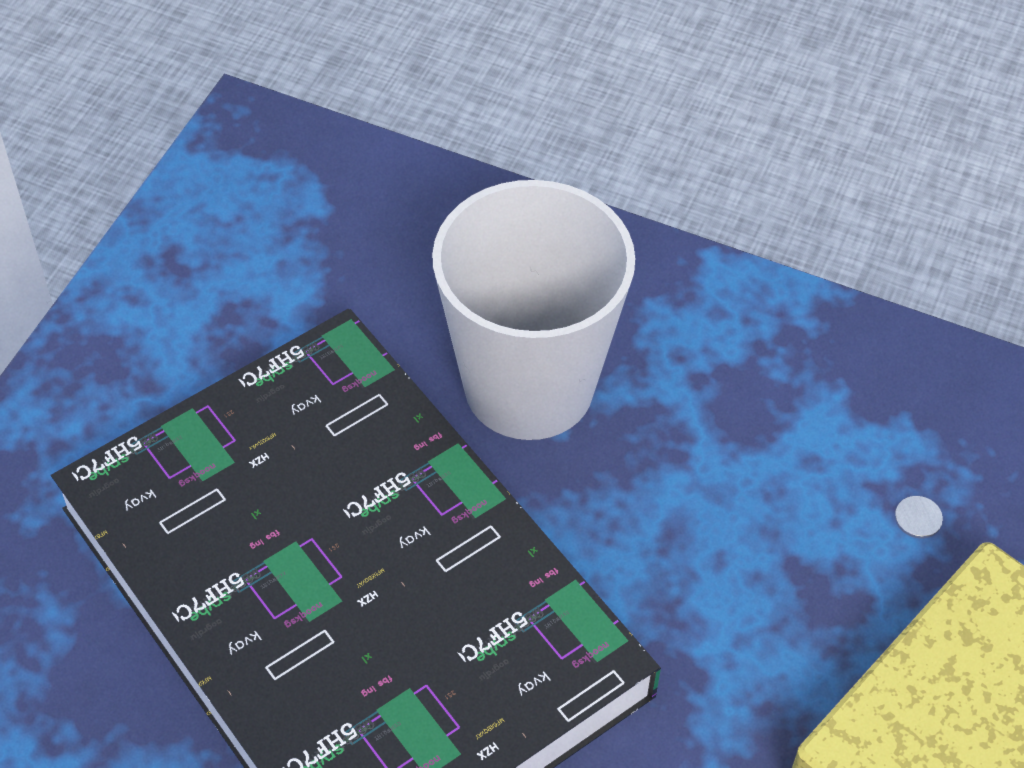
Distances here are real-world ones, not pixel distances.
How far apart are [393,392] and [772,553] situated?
15.6 cm

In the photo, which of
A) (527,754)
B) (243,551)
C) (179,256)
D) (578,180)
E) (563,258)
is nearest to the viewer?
(527,754)

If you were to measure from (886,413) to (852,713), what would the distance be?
6.14 inches

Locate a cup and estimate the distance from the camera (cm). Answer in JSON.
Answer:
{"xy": [532, 284], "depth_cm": 73.7}

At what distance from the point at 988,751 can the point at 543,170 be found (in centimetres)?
110.2

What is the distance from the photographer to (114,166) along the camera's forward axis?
65.54 inches

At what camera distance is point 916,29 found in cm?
177.8

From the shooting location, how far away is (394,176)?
31.92 inches

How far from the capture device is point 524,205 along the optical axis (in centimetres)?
70.7

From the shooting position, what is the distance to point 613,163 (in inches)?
65.95

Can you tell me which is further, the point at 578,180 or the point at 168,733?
the point at 578,180

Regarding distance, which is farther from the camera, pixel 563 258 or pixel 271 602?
pixel 563 258

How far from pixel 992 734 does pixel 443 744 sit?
18.3 cm

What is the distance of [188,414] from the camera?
0.71 m

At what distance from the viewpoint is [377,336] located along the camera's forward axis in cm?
76.1

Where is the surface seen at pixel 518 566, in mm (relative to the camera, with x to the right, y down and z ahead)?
(2, 66, 672)

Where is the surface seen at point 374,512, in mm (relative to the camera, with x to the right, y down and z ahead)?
(-50, 47, 685)

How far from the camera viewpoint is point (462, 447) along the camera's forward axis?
701 mm
